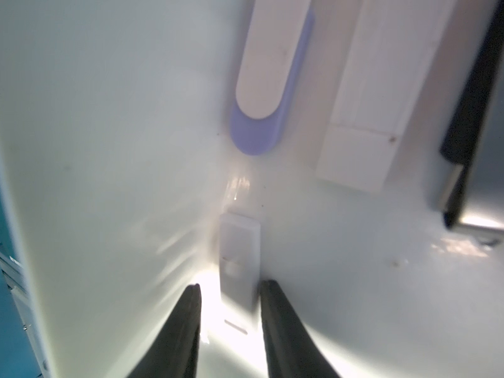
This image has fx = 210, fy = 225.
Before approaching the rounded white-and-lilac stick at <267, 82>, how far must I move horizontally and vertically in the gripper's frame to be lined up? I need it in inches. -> Right 0.5 inches; up 3.3 inches
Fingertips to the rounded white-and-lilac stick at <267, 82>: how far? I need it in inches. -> Approximately 3.4 inches
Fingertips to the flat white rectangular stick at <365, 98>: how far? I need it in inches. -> Approximately 3.5 inches
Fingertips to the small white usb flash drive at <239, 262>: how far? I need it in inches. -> Approximately 0.8 inches
